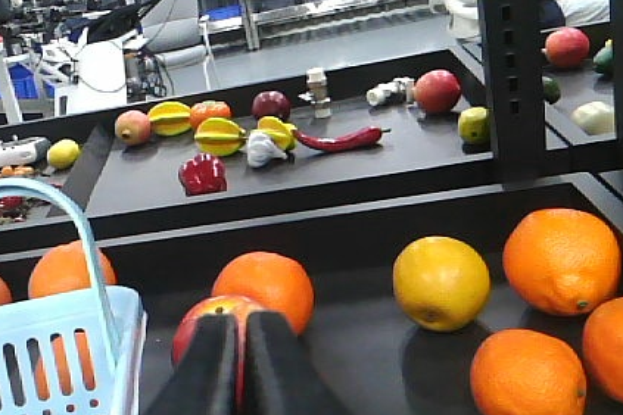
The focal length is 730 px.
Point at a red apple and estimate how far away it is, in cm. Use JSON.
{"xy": [567, 44], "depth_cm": 141.7}
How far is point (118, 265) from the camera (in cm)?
86.0
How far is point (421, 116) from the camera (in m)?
1.359
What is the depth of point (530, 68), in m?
0.766
